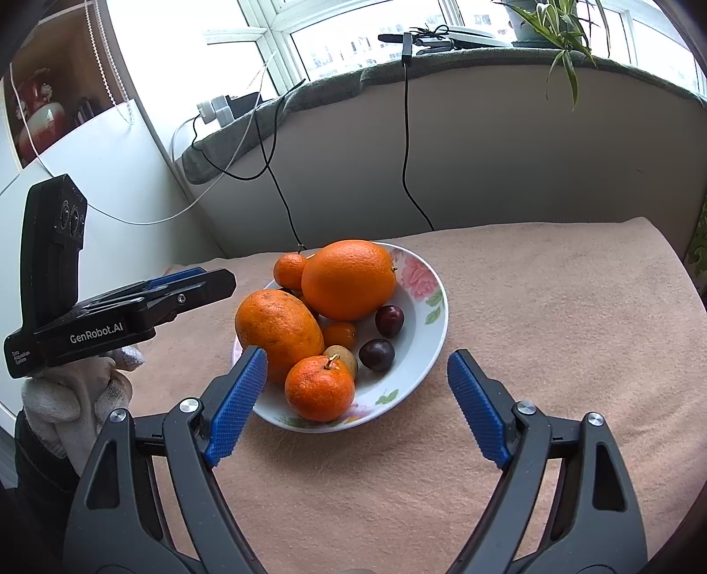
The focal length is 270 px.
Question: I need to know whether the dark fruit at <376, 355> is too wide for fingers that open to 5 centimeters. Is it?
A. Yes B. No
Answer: B

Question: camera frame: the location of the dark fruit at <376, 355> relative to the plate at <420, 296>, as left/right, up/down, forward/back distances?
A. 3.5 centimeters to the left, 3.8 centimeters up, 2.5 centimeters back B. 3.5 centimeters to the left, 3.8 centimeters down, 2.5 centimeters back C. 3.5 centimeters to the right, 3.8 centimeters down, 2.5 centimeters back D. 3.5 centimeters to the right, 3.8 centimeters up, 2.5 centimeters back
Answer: B

